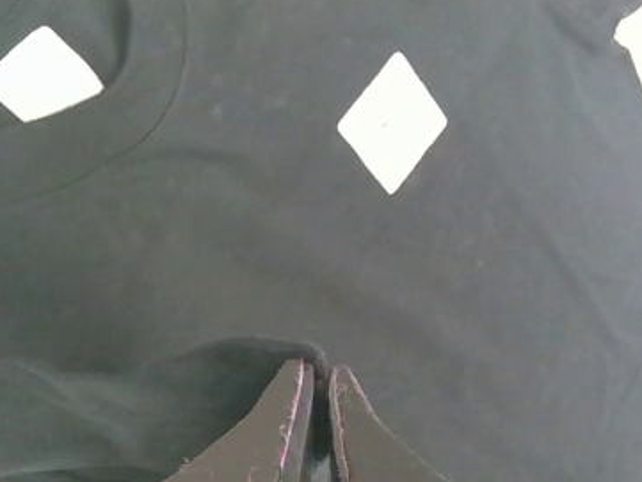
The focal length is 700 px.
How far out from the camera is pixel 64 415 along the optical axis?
0.845ft

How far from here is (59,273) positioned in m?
0.271

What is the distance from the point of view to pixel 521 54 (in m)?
0.389

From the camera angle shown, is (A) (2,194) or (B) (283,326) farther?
(B) (283,326)

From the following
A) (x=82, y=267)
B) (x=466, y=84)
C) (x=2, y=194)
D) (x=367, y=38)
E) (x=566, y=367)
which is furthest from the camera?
(x=566, y=367)

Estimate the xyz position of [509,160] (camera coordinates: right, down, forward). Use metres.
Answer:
(0.108, -0.045, 0.402)

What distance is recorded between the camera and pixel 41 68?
0.828ft

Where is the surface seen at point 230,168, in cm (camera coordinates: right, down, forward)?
(-3.9, -3.1, 30.3)

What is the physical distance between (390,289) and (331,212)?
0.198 ft

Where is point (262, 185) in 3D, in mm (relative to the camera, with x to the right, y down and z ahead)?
(-26, -24, 314)

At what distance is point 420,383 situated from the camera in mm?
400

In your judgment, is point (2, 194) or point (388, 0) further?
point (388, 0)

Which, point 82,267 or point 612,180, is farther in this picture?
point 612,180

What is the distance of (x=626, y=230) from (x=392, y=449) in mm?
444

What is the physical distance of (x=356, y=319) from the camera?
1.189 ft

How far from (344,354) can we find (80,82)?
185 millimetres

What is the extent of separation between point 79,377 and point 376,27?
0.666 ft

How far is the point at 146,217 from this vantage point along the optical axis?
11.27 inches

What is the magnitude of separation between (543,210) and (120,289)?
264mm

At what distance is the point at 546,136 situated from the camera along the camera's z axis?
1.365 feet

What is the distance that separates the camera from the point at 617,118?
1.480 ft

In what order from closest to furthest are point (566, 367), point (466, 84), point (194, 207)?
point (194, 207), point (466, 84), point (566, 367)

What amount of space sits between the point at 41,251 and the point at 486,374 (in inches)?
11.02
